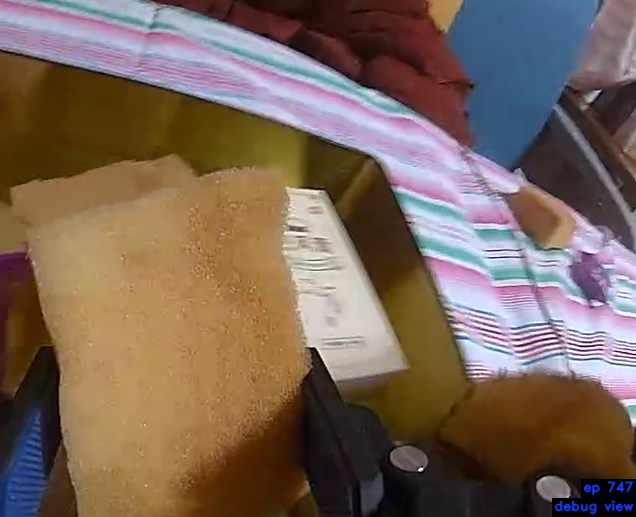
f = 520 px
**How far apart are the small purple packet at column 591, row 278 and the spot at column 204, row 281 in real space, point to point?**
49.7 cm

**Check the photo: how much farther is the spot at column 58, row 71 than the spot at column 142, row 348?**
11.0 cm

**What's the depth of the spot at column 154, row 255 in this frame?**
10.9 cm

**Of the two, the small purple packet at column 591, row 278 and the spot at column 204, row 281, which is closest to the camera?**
the spot at column 204, row 281

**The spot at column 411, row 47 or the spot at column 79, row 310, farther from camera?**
the spot at column 411, row 47

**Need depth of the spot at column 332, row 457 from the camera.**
8.9 cm

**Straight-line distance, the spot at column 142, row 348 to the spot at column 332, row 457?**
4.5 cm

